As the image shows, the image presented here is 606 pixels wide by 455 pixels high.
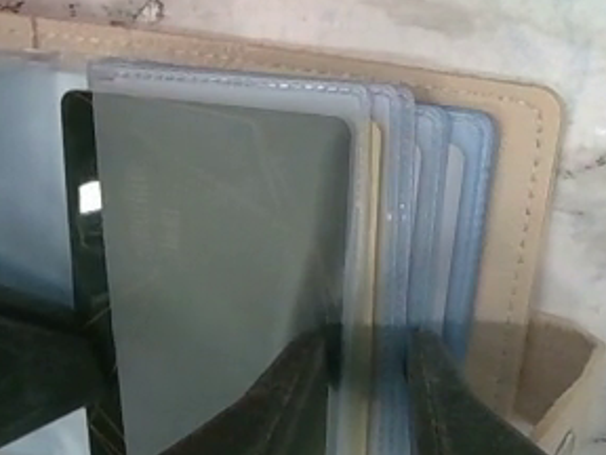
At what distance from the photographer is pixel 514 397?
14.9cm

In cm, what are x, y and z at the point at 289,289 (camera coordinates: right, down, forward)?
(-0.2, 1.1, 15.2)

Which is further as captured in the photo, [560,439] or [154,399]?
[154,399]

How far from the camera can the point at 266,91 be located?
0.145 meters

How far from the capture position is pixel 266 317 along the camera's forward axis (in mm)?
155

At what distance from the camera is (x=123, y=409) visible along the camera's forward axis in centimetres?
17.4

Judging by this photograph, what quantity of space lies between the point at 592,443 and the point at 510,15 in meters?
0.080

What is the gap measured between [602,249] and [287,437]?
0.239ft

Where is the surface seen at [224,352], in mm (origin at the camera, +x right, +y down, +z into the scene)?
(-15, 24, 161)

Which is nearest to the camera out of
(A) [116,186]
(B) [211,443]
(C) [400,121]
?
(B) [211,443]

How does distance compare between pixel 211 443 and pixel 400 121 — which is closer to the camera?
pixel 211 443

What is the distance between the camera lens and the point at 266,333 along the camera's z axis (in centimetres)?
15.6

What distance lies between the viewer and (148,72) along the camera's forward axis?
155 millimetres

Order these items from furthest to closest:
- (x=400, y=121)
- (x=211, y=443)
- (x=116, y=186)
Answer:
1. (x=116, y=186)
2. (x=400, y=121)
3. (x=211, y=443)

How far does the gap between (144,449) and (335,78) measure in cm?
8.7

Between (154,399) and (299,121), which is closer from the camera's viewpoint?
(299,121)

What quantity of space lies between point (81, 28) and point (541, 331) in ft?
0.348

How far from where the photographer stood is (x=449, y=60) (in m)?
0.142

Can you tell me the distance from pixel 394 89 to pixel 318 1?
0.022 metres

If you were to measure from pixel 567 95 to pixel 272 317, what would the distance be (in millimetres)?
66

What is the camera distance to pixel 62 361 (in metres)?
0.165

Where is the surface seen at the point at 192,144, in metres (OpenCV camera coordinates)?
(-0.019, -0.015, 0.152)

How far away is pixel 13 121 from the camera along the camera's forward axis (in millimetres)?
168
